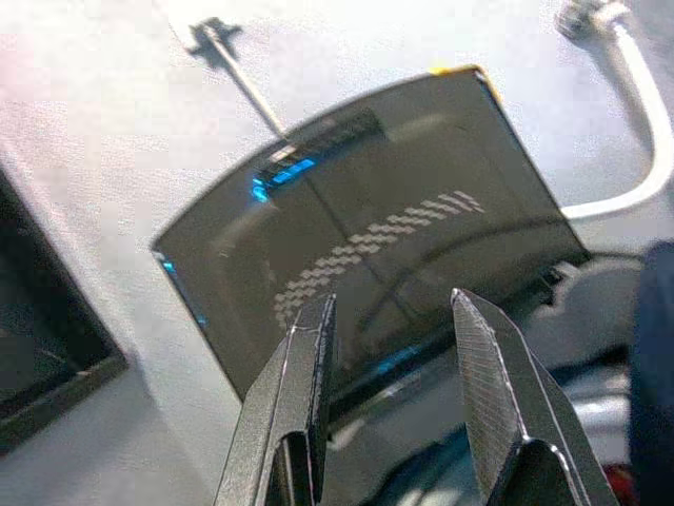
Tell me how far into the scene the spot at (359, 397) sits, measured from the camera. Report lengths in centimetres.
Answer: That's 45.7 cm.
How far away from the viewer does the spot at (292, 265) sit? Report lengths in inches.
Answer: That's 18.5 in.
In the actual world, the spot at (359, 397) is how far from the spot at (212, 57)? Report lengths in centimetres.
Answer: Approximately 52.9 cm.
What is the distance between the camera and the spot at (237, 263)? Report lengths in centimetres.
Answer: Around 47.0 cm.
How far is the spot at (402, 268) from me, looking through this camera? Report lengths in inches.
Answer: About 18.5 in from the camera.
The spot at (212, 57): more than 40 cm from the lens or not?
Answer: yes
